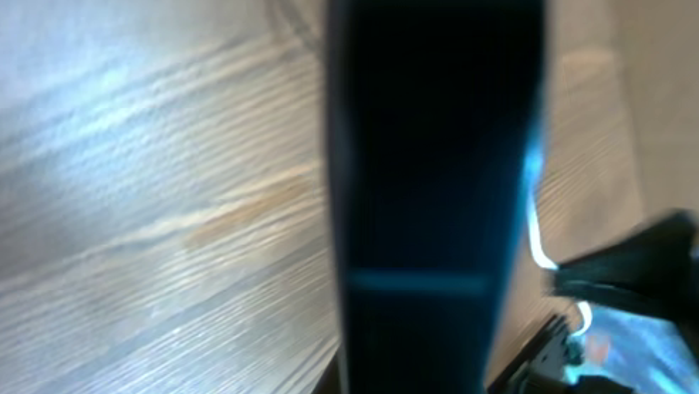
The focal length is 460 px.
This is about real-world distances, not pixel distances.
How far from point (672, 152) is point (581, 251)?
30.5 cm

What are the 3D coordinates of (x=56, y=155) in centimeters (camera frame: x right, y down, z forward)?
(-19.5, -2.8, 31.9)

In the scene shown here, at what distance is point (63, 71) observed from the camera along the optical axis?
1.051ft

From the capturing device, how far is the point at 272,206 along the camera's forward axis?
1.358 feet

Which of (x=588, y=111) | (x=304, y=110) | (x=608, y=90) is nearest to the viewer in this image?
(x=304, y=110)

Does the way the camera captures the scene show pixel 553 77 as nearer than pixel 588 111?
Yes

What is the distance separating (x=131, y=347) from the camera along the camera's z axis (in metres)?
0.35

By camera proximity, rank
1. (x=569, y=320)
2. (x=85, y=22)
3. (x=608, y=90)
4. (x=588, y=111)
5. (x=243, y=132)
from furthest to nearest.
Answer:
(x=608, y=90)
(x=588, y=111)
(x=569, y=320)
(x=243, y=132)
(x=85, y=22)

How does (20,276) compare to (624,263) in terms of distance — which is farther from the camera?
(20,276)

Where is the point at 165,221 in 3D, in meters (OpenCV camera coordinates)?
(-0.139, 0.018, 0.361)

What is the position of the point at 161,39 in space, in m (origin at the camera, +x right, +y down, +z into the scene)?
(-0.143, -0.120, 0.357)

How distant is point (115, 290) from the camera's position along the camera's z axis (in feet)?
1.12

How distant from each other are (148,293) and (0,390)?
97 millimetres

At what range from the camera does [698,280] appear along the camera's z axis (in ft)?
0.76

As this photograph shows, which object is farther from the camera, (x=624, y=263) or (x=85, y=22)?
(x=85, y=22)

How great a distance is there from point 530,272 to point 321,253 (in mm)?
369

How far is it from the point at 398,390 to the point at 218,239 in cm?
34.3

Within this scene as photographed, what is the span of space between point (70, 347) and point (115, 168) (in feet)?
0.41

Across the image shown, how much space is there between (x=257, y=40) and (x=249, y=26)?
1.3 cm

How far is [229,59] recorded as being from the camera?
0.39 meters

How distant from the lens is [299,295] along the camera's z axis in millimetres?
431

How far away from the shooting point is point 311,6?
1.431ft

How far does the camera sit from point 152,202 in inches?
13.98
